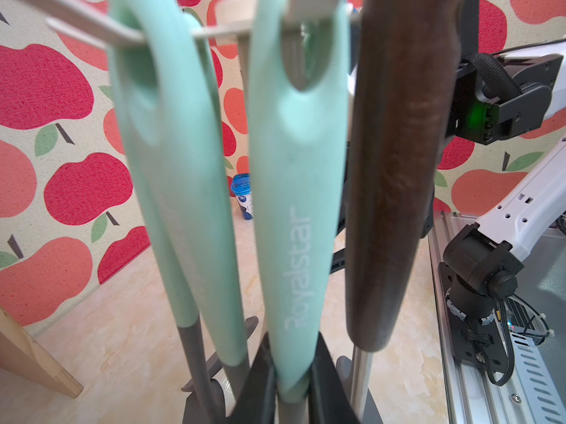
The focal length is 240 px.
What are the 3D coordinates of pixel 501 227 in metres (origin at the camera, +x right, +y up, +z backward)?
(0.311, -0.020, -0.326)

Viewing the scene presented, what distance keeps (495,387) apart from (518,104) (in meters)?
0.356

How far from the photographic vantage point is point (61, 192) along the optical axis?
51.1 cm

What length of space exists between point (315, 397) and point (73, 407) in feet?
1.619

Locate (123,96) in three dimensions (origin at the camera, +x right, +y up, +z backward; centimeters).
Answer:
(-3.6, 2.4, -5.4)

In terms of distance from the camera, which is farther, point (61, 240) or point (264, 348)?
point (61, 240)

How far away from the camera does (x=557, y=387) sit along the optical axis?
31.3cm

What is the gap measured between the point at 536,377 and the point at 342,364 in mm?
416

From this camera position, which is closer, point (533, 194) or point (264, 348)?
point (264, 348)

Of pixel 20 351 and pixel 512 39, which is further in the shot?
pixel 512 39

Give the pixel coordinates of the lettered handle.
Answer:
(299, 220)

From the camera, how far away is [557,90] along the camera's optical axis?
200mm

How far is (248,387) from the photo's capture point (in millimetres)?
67

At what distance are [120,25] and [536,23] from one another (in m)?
0.682

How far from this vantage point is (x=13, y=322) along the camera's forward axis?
305mm

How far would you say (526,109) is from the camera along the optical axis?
0.589 feet

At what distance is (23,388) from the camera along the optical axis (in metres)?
0.401

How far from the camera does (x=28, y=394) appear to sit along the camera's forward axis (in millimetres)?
392

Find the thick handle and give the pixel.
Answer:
[394, 184]
